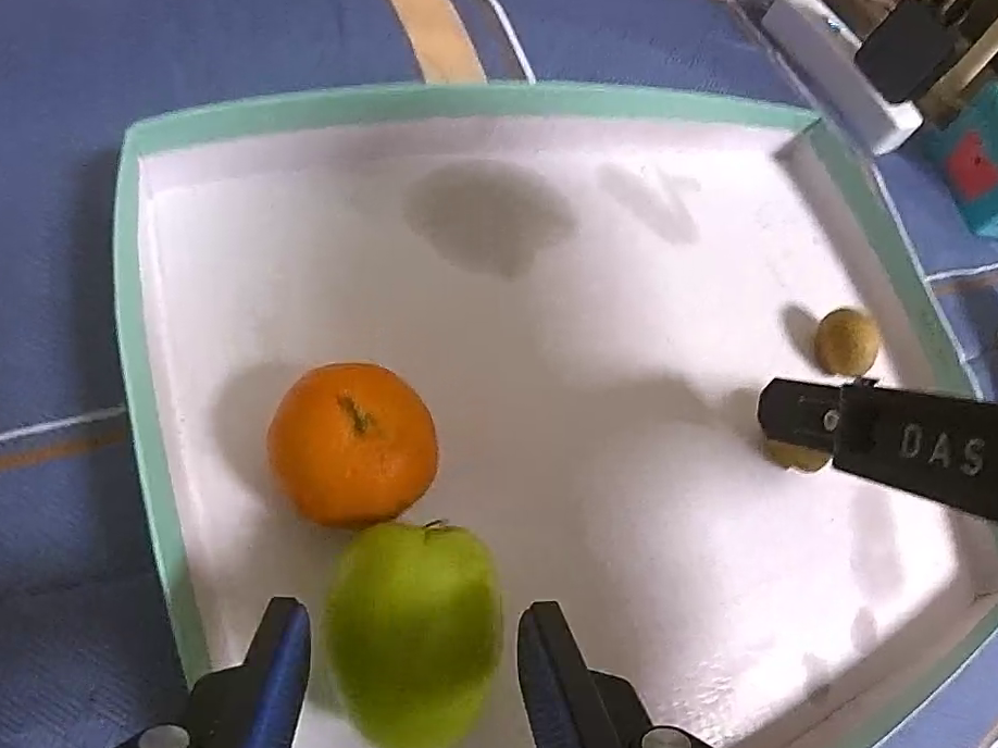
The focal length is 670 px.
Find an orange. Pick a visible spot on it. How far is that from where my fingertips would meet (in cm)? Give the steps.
Where the fingertips would meet: at (404, 613), depth: about 13.1 cm
Orange: at (350, 433), depth: about 14.1 cm
Forward = object depth - fingertip depth = 14.1 - 13.1 = 1.0 cm
Right of the fingertips: about -1.1 cm
Down from the fingertips: about -3.6 cm
Distance = sqrt(forward^2 + right^2 + down^2) = sqrt(1.0^2 + (-1.1)^2 + (-3.6)^2) = 3.9 cm
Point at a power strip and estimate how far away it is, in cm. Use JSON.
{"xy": [821, 45], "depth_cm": 29.3}
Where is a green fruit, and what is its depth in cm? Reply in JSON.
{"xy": [416, 614], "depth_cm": 11.6}
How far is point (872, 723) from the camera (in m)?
0.156
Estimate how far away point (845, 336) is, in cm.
20.4
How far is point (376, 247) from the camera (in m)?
0.196
